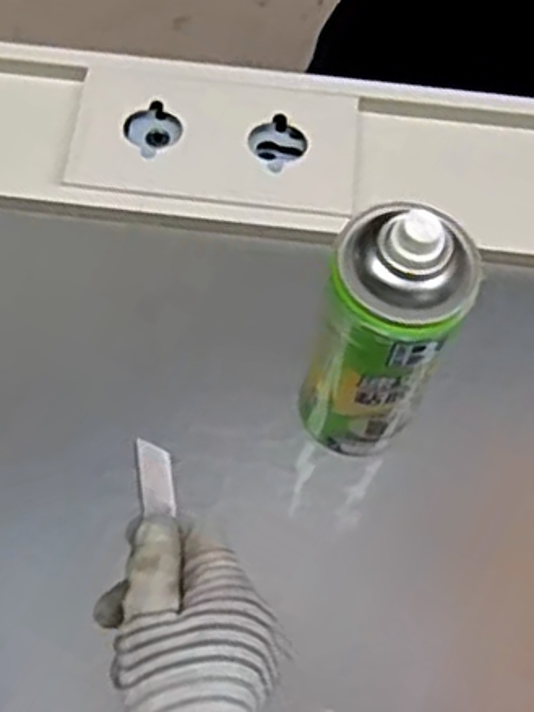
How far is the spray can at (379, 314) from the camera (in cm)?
49.8
